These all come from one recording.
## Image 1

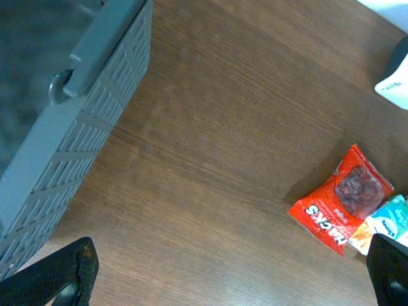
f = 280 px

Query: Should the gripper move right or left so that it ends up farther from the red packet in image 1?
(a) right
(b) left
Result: b
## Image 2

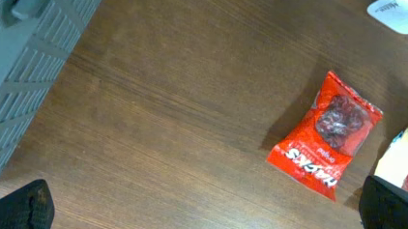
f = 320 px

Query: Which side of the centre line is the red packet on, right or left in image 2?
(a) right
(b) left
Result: a
